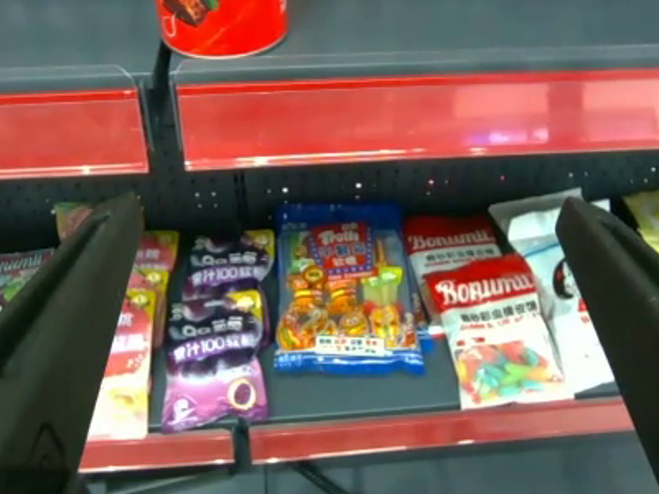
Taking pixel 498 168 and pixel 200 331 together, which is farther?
pixel 498 168

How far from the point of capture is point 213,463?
55.5 centimetres

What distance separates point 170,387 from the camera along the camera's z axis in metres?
0.556

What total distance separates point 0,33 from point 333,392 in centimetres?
43.8

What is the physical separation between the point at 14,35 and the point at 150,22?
6.8 centimetres

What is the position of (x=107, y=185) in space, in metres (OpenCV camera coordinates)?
(-0.284, -0.078, 0.674)

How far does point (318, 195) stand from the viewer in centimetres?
70.6

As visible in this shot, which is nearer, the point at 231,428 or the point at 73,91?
the point at 73,91

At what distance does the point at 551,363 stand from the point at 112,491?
0.677m

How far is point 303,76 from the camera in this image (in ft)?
0.804

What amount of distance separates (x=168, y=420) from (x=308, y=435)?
144mm

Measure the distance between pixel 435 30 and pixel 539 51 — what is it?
0.172 feet

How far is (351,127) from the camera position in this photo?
0.829 ft

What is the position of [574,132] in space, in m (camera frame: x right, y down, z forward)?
(0.120, -0.056, 0.264)

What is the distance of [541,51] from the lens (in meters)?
0.256

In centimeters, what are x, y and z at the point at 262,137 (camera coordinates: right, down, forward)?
(-3.1, -5.1, 25.0)

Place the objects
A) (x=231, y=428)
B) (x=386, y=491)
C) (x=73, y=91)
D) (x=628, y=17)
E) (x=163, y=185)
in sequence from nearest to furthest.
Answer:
(x=73, y=91) → (x=628, y=17) → (x=231, y=428) → (x=163, y=185) → (x=386, y=491)

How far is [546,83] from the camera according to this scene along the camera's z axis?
0.831ft

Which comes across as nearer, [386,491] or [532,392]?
[532,392]

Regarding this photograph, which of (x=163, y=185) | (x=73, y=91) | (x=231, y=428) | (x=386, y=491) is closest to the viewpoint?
(x=73, y=91)

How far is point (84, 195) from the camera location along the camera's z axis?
2.223 feet

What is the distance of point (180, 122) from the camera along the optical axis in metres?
0.245

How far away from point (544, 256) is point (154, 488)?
27.10 inches
